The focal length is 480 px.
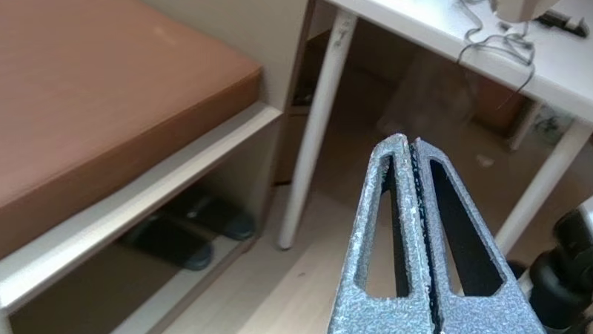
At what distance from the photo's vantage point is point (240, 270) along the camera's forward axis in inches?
48.95

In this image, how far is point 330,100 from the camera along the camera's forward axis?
1.022 metres

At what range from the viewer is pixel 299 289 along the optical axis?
1.237 metres

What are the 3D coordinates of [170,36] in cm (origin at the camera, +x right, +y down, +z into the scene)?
(-23.9, -25.2, 98.2)

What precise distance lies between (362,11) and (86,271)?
2.549ft

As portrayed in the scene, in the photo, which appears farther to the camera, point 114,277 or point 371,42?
point 371,42

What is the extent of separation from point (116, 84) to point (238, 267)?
0.590m

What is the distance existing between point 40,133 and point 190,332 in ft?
1.892

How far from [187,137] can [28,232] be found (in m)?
0.296

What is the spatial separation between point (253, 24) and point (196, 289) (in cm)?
59.0

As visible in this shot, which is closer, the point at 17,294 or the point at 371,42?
the point at 17,294

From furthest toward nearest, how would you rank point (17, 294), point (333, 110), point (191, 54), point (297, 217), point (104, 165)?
1. point (333, 110)
2. point (297, 217)
3. point (191, 54)
4. point (104, 165)
5. point (17, 294)

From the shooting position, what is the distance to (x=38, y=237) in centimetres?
67.6

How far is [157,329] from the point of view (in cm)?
104.6

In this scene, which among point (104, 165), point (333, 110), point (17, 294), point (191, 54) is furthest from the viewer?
point (333, 110)

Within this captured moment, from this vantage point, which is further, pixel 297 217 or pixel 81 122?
pixel 297 217

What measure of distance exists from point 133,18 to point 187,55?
154 mm

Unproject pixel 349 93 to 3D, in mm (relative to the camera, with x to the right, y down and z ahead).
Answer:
(225, -302, 2005)

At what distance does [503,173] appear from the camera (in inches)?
71.48

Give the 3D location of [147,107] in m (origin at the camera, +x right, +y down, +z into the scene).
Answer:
(-0.229, -0.093, 0.797)

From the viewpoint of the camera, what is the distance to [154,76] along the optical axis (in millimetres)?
866

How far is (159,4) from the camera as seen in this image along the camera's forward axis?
1073mm

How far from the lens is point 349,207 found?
1492 millimetres
